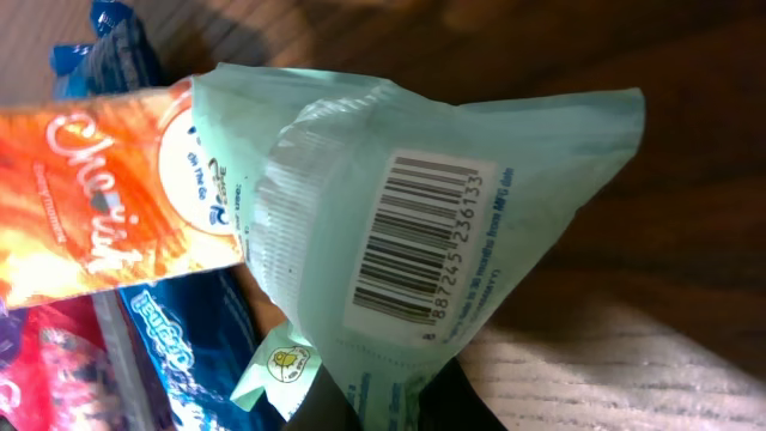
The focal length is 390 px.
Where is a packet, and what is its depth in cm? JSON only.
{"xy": [115, 220], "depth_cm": 10.2}
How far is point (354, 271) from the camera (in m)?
0.066
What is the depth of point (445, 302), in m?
0.063
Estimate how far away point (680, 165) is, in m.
0.068
